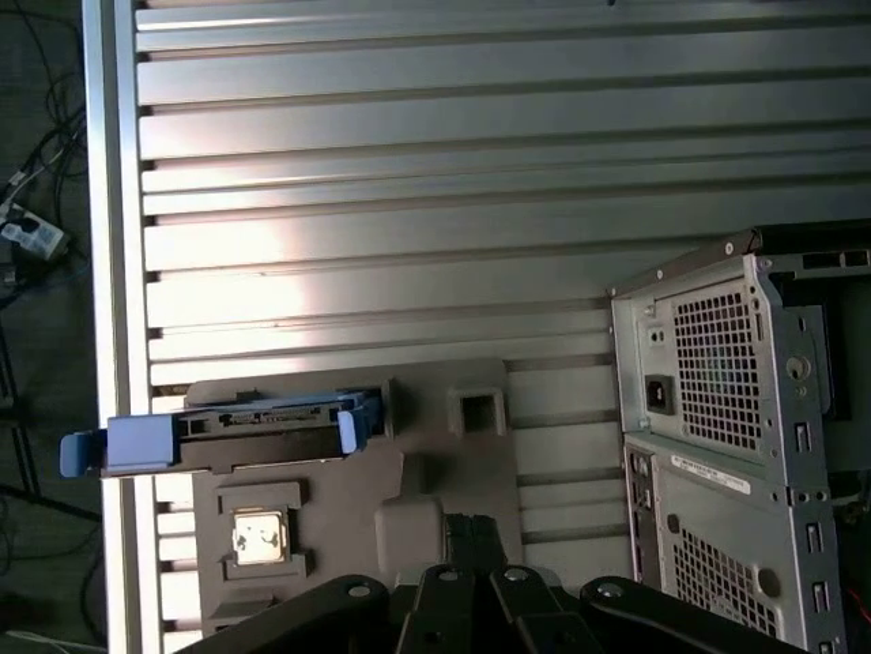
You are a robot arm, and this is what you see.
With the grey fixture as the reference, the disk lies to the left in the picture.
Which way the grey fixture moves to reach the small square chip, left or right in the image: left.
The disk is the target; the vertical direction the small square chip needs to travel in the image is up.
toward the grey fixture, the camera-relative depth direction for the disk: farther
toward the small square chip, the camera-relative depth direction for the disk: farther
